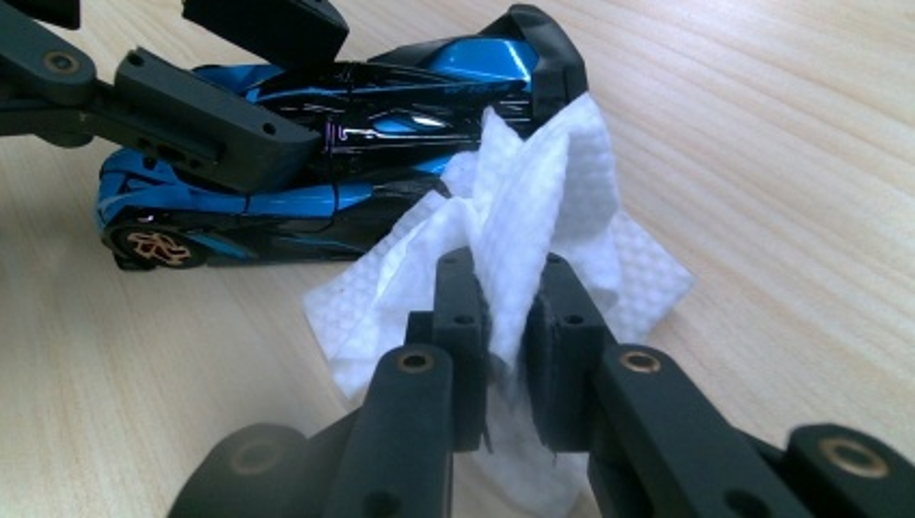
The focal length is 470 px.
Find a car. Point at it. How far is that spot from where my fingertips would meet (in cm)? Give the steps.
Where the fingertips would meet: pixel (493, 285), depth: about 11.2 cm
Car: pixel (391, 106), depth: about 12.2 cm
Ahead = object depth - fingertip depth = 12.2 - 11.2 = 1.0 cm
Right of the fingertips: about -2.6 cm
Down from the fingertips: about -4.6 cm
Distance = sqrt(ahead^2 + right^2 + down^2) = sqrt(1.0^2 + (-2.6)^2 + (-4.6)^2) = 5.4 cm
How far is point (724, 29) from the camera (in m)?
0.17
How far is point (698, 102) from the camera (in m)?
0.15
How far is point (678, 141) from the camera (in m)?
0.14
